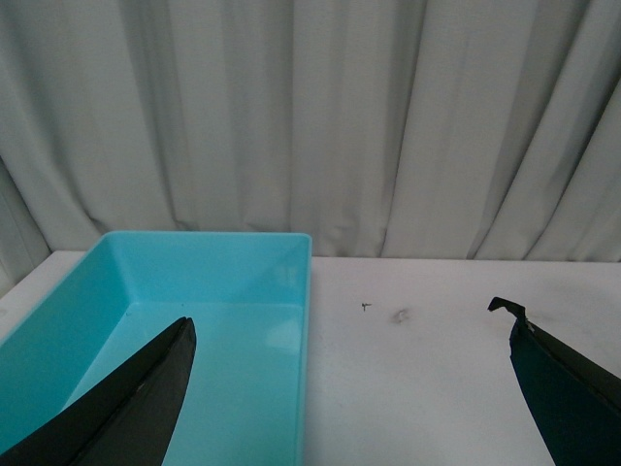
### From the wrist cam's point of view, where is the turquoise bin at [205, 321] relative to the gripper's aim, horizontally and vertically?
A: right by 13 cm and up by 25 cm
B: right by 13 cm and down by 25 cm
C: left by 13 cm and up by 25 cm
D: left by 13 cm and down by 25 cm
D

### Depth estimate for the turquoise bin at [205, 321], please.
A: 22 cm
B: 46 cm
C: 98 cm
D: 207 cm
B

